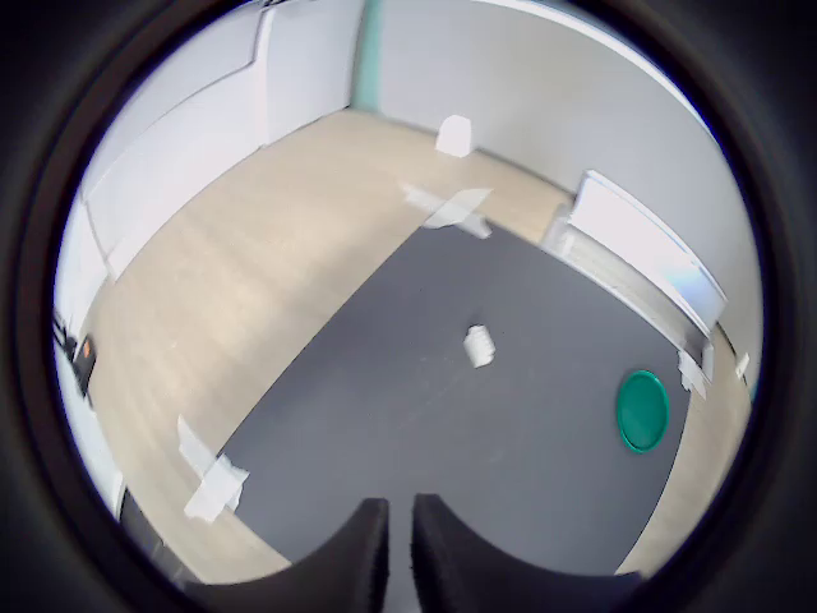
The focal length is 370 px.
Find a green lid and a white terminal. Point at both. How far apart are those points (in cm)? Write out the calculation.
Green lid: at (641, 411), depth ≈ 26.1 cm
White terminal: at (478, 345), depth ≈ 27.6 cm
Gap in the image plane ≈ 18.7 cm
Depth gap = 27.6 - 26.1 = 1.5 cm
Distance = √(gap in the image plane² + depth gap²) = √(18.7² + 1.5²) = 18.8 cm
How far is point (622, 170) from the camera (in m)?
0.327
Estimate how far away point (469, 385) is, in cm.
27.8
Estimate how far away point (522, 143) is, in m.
0.401
